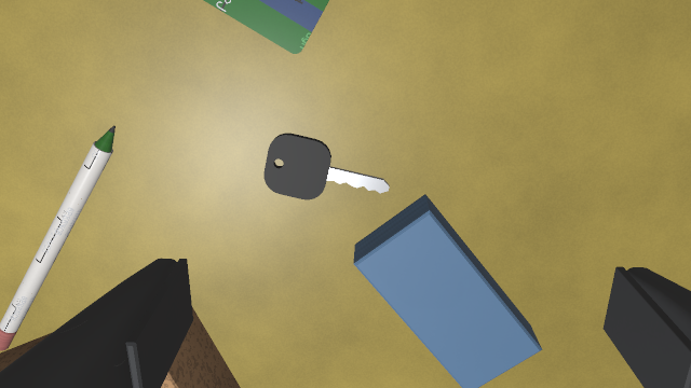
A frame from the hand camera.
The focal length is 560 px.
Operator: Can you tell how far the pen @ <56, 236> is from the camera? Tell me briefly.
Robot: Looking through the camera, the pen @ <56, 236> is about 24.0 centimeters away.
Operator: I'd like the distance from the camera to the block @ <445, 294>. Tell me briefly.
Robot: The camera is separated from the block @ <445, 294> by 22.5 centimeters.
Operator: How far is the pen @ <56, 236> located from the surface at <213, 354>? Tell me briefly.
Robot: The pen @ <56, 236> and the surface at <213, 354> are 8.5 centimeters apart.
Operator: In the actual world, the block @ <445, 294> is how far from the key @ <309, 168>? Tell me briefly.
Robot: The distance from the block @ <445, 294> to the key @ <309, 168> is 7.5 centimeters.
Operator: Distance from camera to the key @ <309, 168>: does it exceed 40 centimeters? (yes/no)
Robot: No.
